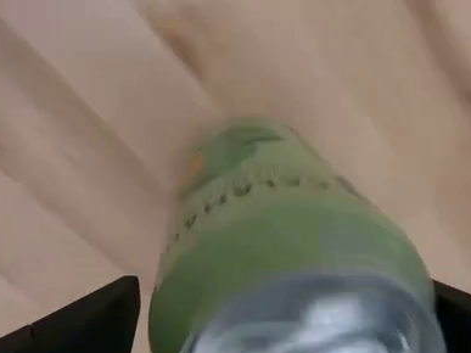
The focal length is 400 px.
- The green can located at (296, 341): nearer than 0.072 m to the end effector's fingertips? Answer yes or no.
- Yes
